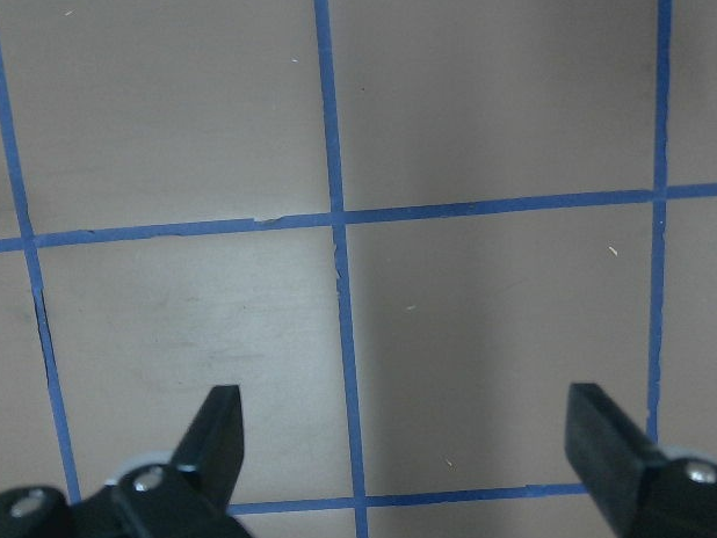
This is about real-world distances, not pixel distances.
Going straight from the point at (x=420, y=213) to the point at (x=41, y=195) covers 28.7 centimetres.
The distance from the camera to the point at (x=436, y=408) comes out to 43.5 centimetres.
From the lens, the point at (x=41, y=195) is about 41.1 centimetres away.
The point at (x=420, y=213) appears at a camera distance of 40.6 centimetres.
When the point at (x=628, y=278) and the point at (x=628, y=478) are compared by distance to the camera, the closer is the point at (x=628, y=478).
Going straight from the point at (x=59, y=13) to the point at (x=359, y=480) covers 42.1 centimetres.
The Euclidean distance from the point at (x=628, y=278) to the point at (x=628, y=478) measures 33.9 centimetres.
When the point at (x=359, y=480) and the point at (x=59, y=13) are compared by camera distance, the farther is the point at (x=359, y=480).
